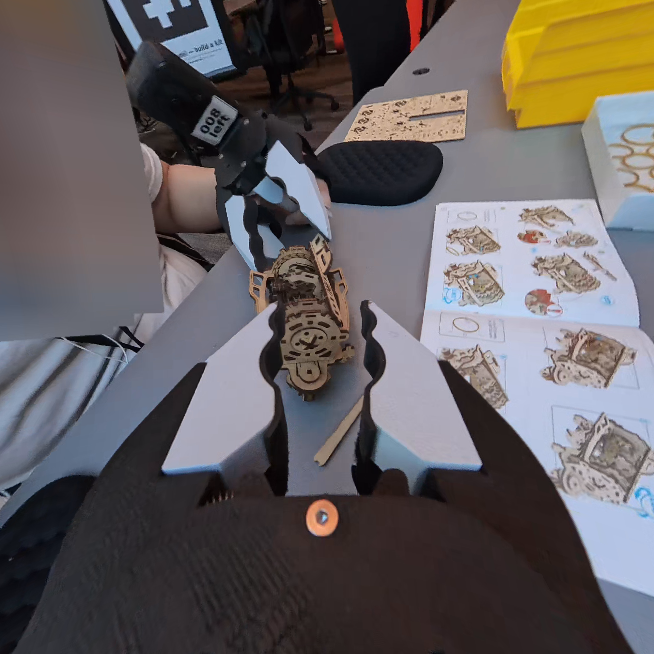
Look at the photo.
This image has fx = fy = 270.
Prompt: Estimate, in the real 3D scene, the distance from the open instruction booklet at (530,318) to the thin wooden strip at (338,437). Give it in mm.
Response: ~173 mm

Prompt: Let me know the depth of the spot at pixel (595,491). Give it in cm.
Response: The camera is 14.9 cm from the spot at pixel (595,491).

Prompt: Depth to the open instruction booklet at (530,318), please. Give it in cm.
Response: The depth is 21.2 cm.

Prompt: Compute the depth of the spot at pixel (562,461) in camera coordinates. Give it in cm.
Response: It's about 15.8 cm away.

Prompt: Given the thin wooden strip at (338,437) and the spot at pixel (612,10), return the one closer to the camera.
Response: The thin wooden strip at (338,437) is closer to the camera.

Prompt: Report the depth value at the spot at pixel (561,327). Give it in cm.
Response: That's 19.9 cm.

